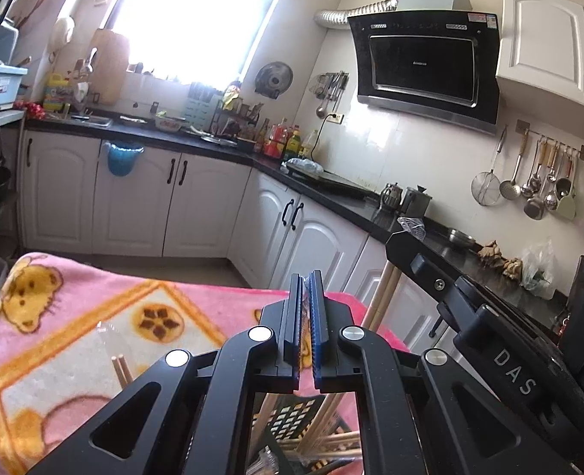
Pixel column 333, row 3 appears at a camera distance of 163 centimetres.
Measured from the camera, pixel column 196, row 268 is 148 centimetres away.
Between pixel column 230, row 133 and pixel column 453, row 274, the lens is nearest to pixel column 453, row 274.
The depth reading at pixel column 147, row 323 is 37 centimetres.
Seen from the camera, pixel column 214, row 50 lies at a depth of 148 centimetres.
